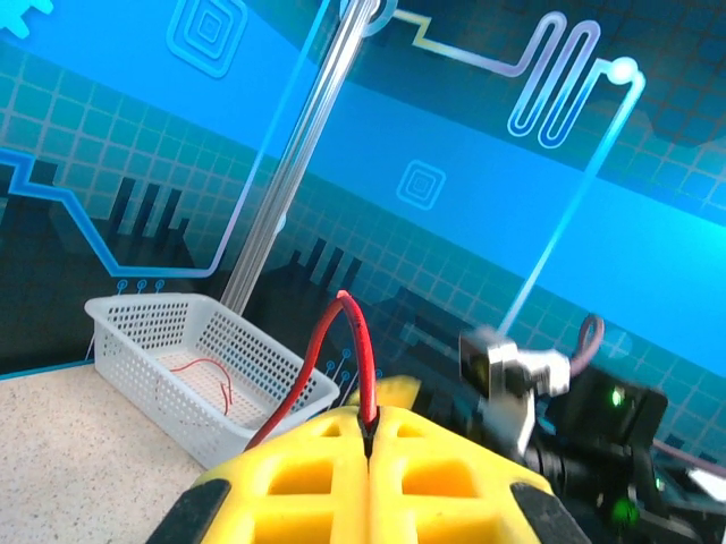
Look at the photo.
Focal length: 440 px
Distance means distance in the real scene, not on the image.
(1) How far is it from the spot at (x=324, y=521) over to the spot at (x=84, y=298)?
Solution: 71.8 centimetres.
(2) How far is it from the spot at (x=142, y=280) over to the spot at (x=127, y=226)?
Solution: 10.9 centimetres.
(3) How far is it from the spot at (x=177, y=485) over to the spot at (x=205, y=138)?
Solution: 50.2 centimetres.
